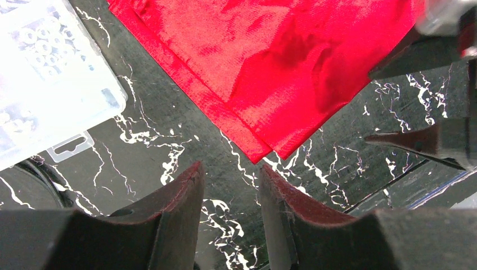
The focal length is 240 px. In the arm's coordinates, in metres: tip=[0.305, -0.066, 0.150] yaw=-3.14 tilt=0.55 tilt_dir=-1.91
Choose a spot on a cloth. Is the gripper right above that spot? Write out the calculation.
Cloth: pixel (269, 60)
Going straight down, the gripper lands at: (208, 111)
Gap right in the image ≈ 0.068 m
Gap up in the image ≈ 0.053 m
Image right, in the arm's axes = (cos(yaw), sin(yaw)) = (cos(-3.14), sin(-3.14)) = (-1.000, -0.002)
Image up, in the arm's axes = (-sin(yaw), cos(yaw)) = (0.002, -1.000)
Move = gap right · image right + gap up · image up = 0.068 · (-1.000, -0.002) + 0.053 · (0.002, -1.000) = (-0.068, -0.053) m
Goal = tip + move = (0.305, -0.066) + (-0.068, -0.053) = (0.237, -0.119) m
Distance to move = √((-0.068)² + (-0.053)²) = 0.086 m
Lined up (within 0.02 m)? 0.086 ≥ 0.02, so no
